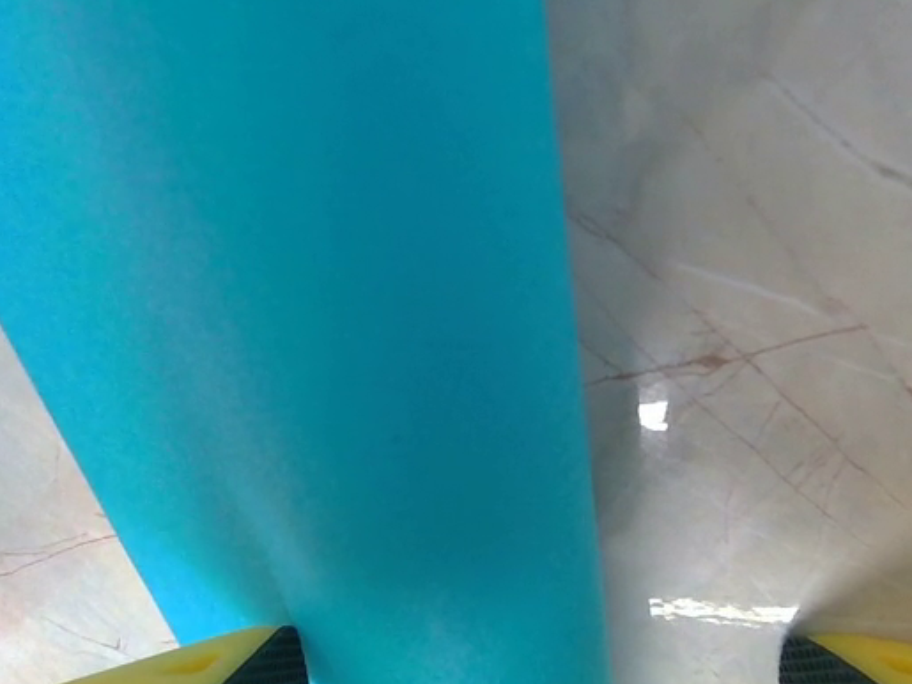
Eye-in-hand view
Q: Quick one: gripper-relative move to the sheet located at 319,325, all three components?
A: Head 2.6 cm to the left, 4.6 cm up and 0.5 cm forward.
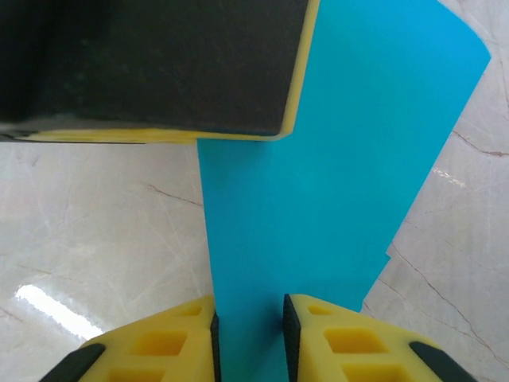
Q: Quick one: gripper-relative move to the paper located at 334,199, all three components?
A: Head 2.8 cm to the right, 2.0 cm up and 3.2 cm forward.
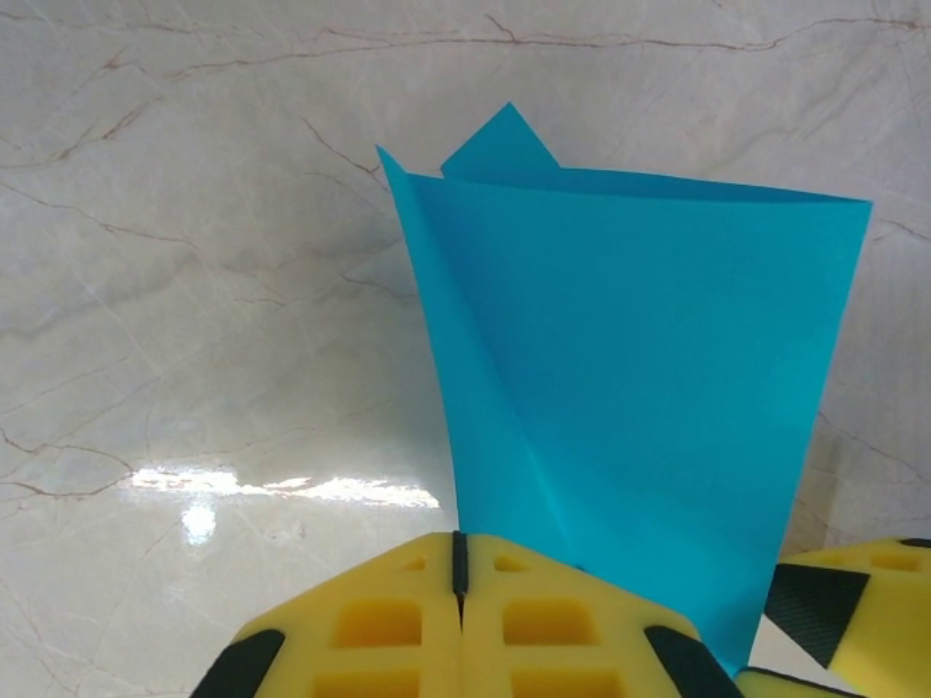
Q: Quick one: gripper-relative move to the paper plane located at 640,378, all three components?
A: Head 4.3 cm to the right, 0.7 cm up and 5.1 cm forward.
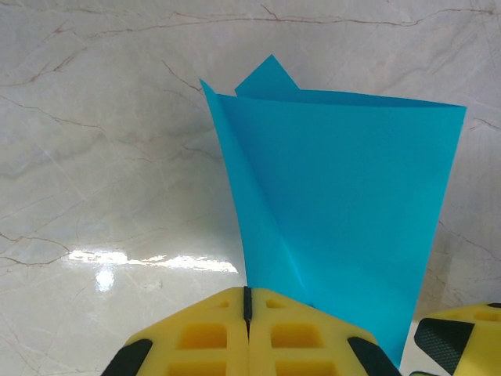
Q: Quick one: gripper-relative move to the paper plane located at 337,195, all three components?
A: Head 3.9 cm to the right, 1.1 cm up and 5.0 cm forward.
